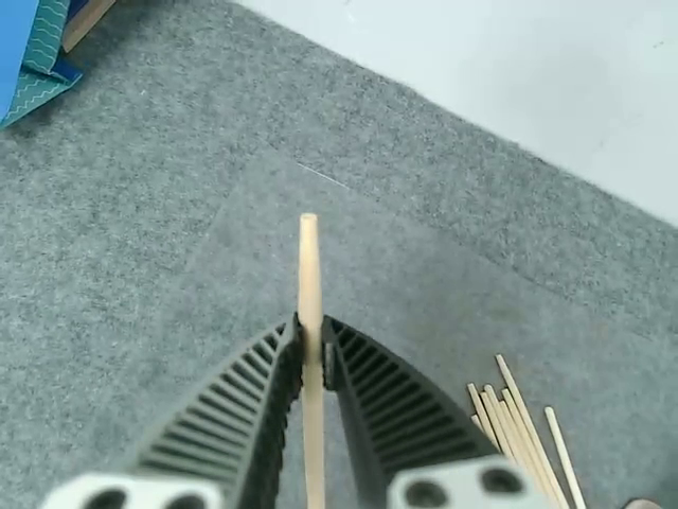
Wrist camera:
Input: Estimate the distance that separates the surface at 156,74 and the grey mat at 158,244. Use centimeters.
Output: approx. 14.3 centimeters
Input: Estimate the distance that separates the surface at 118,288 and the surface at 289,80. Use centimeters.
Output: approx. 21.6 centimeters
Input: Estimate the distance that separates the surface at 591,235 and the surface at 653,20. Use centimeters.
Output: approx. 17.1 centimeters
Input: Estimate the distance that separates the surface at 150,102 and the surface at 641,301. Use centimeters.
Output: approx. 42.5 centimeters
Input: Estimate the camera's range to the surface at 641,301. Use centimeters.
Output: approx. 39.6 centimeters
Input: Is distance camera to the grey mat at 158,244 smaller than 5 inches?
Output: no
